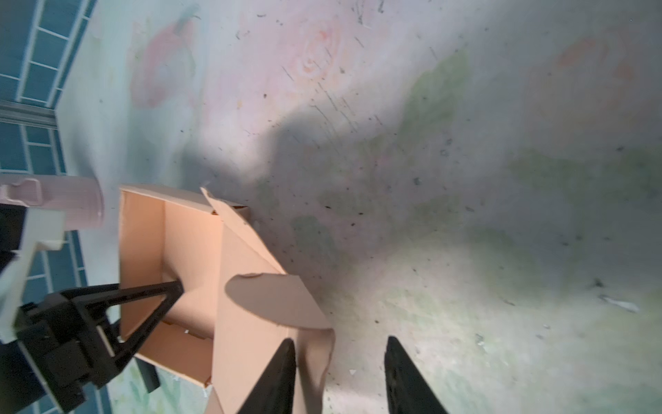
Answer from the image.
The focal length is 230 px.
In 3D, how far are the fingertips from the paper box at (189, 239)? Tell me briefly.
Estimated at 0.200 metres.
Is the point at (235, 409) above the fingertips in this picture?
No.
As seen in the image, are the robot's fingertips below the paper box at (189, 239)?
Yes.
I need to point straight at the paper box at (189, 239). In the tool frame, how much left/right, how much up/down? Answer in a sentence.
You'd move 0.146 metres left and 0.036 metres down.
